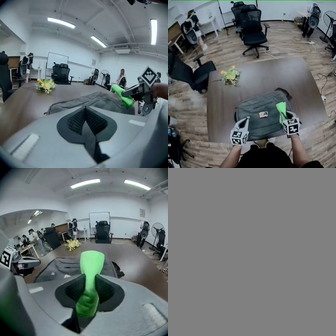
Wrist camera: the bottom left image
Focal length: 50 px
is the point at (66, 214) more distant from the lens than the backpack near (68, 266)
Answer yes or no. Yes.
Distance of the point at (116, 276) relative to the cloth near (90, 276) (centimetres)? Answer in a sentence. The vector from the cloth near (90, 276) to the point at (116, 276) has a length of 12 centimetres.
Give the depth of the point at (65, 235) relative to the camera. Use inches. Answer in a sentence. Measured from the camera, the point at (65, 235) is 155 inches away.
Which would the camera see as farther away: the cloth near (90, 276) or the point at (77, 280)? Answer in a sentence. In terms of distance to the camera, between the cloth near (90, 276) and the point at (77, 280) the larger belongs to the cloth near (90, 276).
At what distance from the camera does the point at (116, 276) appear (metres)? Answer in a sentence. The camera sees the point at (116, 276) at a depth of 0.15 metres.
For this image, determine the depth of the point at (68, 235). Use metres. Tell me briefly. The depth of the point at (68, 235) is 3.79 metres.
